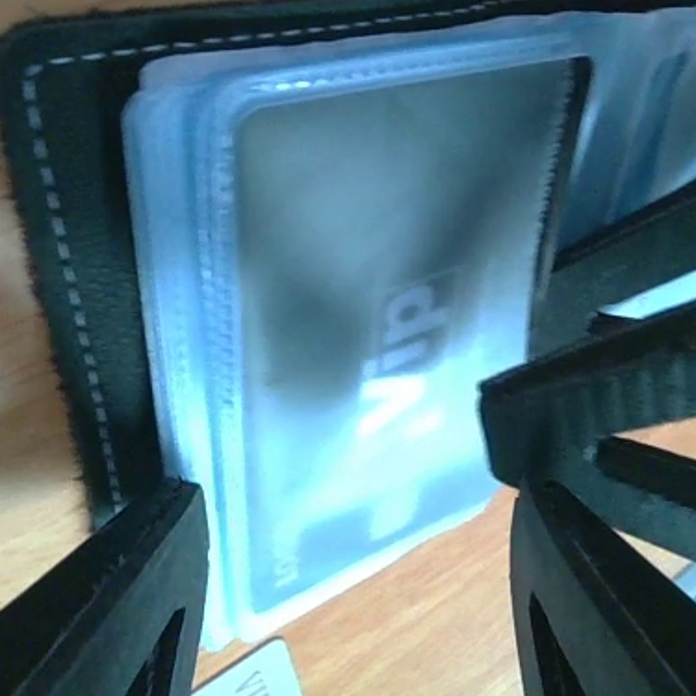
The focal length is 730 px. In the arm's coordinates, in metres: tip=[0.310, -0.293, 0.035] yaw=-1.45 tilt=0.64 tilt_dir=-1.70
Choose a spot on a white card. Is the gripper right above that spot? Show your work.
White card: at (258, 683)
Spot straight below the gripper: (311, 461)
Offset right in the image ~ -0.007 m
Offset up in the image ~ -0.078 m
Image right, in the arm's axes = (cos(yaw), sin(yaw)) = (cos(-1.45), sin(-1.45)) = (0.121, -0.993)
Image up, in the arm's axes = (-sin(yaw), cos(yaw)) = (0.993, 0.121)
Move = offset right * image right + offset up * image up = -0.007 * (0.121, -0.993) + (-0.078) * (0.993, 0.121) = (-0.078, -0.002) m
Goal = tip + move = (0.310, -0.293) + (-0.078, -0.002) = (0.232, -0.295) m
Distance to move = sqrt((-0.078)**2 + (-0.002)**2) = 0.078 m
Lined up (within 0.02 m)? 0.078 >= 0.02, so no
